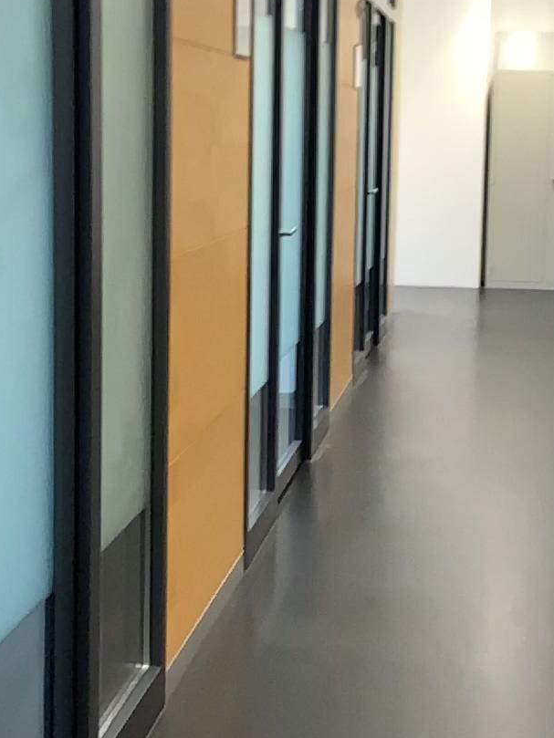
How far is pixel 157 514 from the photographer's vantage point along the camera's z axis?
357 centimetres

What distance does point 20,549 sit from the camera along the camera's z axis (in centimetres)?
264

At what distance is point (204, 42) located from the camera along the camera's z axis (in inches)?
141

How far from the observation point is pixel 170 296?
3555mm

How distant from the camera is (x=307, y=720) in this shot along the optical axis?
3441mm

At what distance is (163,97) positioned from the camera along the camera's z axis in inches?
136

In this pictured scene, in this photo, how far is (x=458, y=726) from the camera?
3.40 m

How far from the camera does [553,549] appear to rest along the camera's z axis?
4.77m

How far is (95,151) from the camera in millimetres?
2744

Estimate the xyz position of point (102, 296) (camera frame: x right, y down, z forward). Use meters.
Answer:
(-0.34, -0.14, 2.88)
